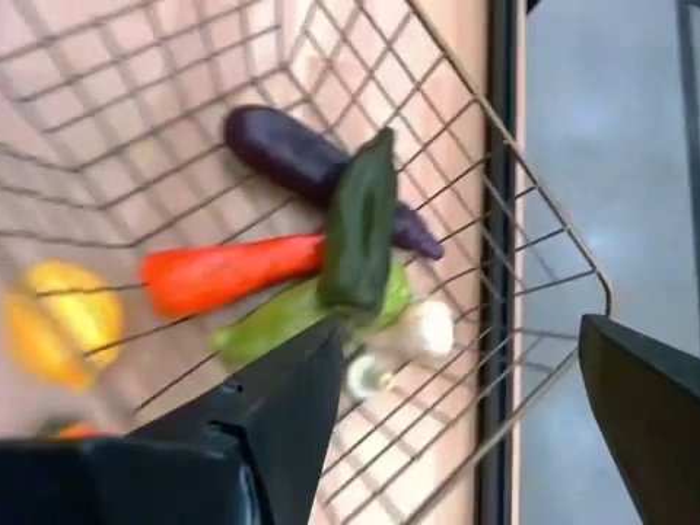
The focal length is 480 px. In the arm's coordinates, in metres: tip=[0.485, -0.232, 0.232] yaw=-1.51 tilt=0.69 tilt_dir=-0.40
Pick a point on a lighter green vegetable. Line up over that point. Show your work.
Lighter green vegetable: at (271, 321)
Going straight down, the gripper lands at: (308, 367)
Gap right in the image: about -0.028 m
Gap up in the image: about 0.026 m
Image right, in the arm's axes = (cos(yaw), sin(yaw)) = (cos(-1.51), sin(-1.51)) = (0.061, -0.998)
Image up, in the arm's axes = (-sin(yaw), cos(yaw)) = (0.998, 0.061)
Move = gap right * image right + gap up * image up = -0.028 * (0.061, -0.998) + 0.026 * (0.998, 0.061) = (0.024, 0.030) m
Goal = tip + move = (0.485, -0.232) + (0.024, 0.030) = (0.509, -0.202) m
Distance to move = sqrt(0.024^2 + 0.030^2) = 0.038 m
Lined up before the move (within 0.02 m)? 0.038 >= 0.02, so no
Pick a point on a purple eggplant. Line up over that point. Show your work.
Purple eggplant: at (308, 166)
Going straight down, the gripper lands at: (308, 367)
Gap right in the image: about -0.013 m
Gap up in the image: about 0.124 m
Image right, in the arm's axes = (cos(yaw), sin(yaw)) = (cos(-1.51), sin(-1.51)) = (0.061, -0.998)
Image up, in the arm's axes = (-sin(yaw), cos(yaw)) = (0.998, 0.061)
Move = gap right * image right + gap up * image up = -0.013 * (0.061, -0.998) + 0.124 * (0.998, 0.061) = (0.123, 0.021) m
Goal = tip + move = (0.485, -0.232) + (0.123, 0.021) = (0.608, -0.211) m
Distance to move = sqrt(0.123^2 + 0.021^2) = 0.125 m
Lined up before the move (within 0.02 m)? 0.125 >= 0.02, so no
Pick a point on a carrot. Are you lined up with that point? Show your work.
Carrot: at (229, 270)
Going straight down, the gripper lands at: (308, 367)
Gap right in the image: about -0.055 m
Gap up in the image: about 0.054 m
Image right, in the arm's axes = (cos(yaw), sin(yaw)) = (cos(-1.51), sin(-1.51)) = (0.061, -0.998)
Image up, in the arm's axes = (-sin(yaw), cos(yaw)) = (0.998, 0.061)
Move = gap right * image right + gap up * image up = -0.055 * (0.061, -0.998) + 0.054 * (0.998, 0.061) = (0.051, 0.058) m
Goal = tip + move = (0.485, -0.232) + (0.051, 0.058) = (0.536, -0.174) m
Distance to move = sqrt(0.051^2 + 0.058^2) = 0.077 m
Lined up (within 0.02 m)? 0.077 >= 0.02, so no
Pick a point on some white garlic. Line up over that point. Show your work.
White garlic: at (416, 334)
Going straight down, the gripper lands at: (308, 367)
Gap right in the image: about 0.062 m
Gap up in the image: about 0.021 m
Image right, in the arm's axes = (cos(yaw), sin(yaw)) = (cos(-1.51), sin(-1.51)) = (0.061, -0.998)
Image up, in the arm's axes = (-sin(yaw), cos(yaw)) = (0.998, 0.061)
Move = gap right * image right + gap up * image up = 0.062 * (0.061, -0.998) + 0.021 * (0.998, 0.061) = (0.025, -0.061) m
Goal = tip + move = (0.485, -0.232) + (0.025, -0.061) = (0.510, -0.293) m
Distance to move = sqrt(0.025^2 + (-0.061)^2) = 0.066 m
Lined up before the move (within 0.02 m)? 0.066 >= 0.02, so no
